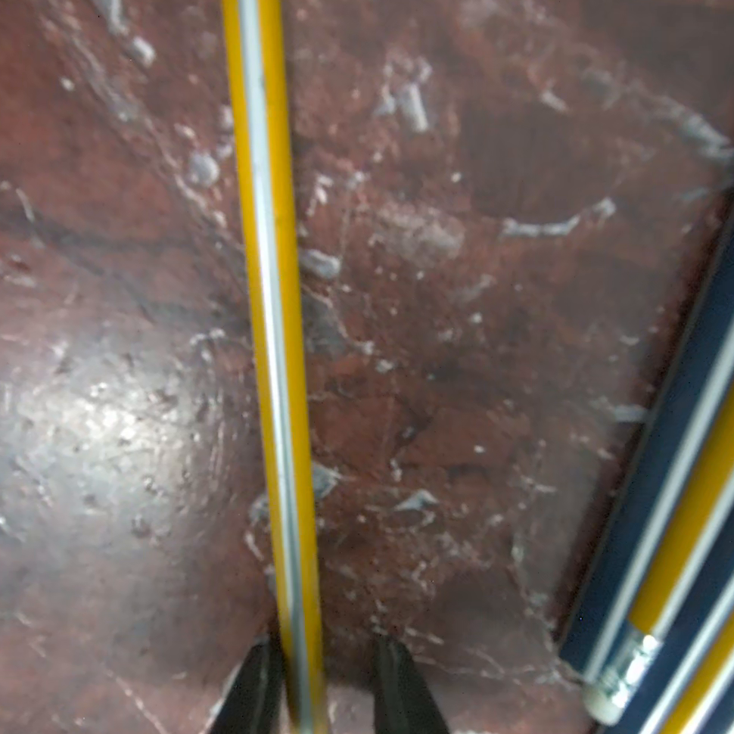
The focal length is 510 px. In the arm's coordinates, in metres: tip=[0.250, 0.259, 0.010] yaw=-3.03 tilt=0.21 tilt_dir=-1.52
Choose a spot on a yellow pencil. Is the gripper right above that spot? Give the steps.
Yellow pencil: at (309, 707)
Spot straight below the gripper: (327, 668)
Offset right in the image ≈ -0.004 m
Offset up in the image ≈ -0.006 m
Image right, in the arm's axes = (cos(yaw), sin(yaw)) = (cos(-3.03), sin(-3.03)) = (-0.994, -0.111)
Image up, in the arm's axes = (-sin(yaw), cos(yaw)) = (0.111, -0.994)
Move = offset right × image right + offset up × image up = -0.004 × (-0.994, -0.111) + (-0.006) × (0.111, -0.994) = (0.003, 0.006) m
Target = tip + move = (0.250, 0.259) + (0.003, 0.006) = (0.253, 0.265) m
Length of the move = √(0.003² + 0.006²) = 0.007 m
Lined up (within 0.02 m)? 0.007 < 0.02, so yes
